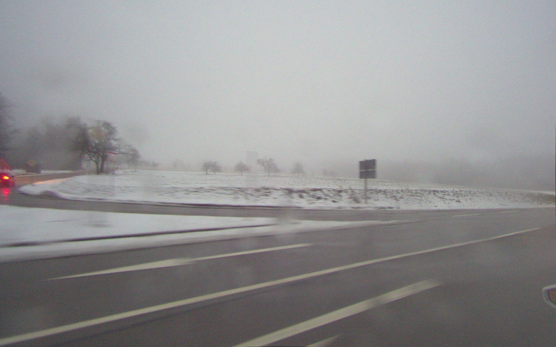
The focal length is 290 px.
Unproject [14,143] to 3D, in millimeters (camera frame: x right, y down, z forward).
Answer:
(-26739, -3062, 28708)

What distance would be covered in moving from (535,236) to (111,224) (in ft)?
39.8

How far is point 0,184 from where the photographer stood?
92.0 feet

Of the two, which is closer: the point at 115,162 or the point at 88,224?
the point at 88,224

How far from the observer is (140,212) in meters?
9.78

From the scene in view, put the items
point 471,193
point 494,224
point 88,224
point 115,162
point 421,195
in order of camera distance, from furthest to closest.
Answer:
1. point 471,193
2. point 421,195
3. point 115,162
4. point 494,224
5. point 88,224

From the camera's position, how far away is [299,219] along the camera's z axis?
10616 mm

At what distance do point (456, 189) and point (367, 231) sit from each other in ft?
82.3

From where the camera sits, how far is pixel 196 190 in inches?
775

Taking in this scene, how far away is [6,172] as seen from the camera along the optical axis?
28.5 metres

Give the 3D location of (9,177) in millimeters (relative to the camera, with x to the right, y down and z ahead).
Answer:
(-27009, 166, 28517)

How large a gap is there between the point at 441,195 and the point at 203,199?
22.4 metres

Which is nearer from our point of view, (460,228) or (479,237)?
(479,237)

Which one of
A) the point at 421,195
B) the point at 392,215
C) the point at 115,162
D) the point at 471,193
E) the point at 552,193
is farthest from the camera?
the point at 552,193

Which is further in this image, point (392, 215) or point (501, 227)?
point (392, 215)

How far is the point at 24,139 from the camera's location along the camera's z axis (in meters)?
29.2

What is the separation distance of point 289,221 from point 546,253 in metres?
6.59

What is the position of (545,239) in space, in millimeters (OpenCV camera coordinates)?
(7557, 1753, 8119)

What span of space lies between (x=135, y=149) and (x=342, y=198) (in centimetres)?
1523

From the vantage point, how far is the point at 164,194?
19.3 meters

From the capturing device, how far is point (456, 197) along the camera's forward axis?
2728 cm

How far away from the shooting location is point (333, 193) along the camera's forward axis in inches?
876

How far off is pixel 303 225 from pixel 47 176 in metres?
33.4
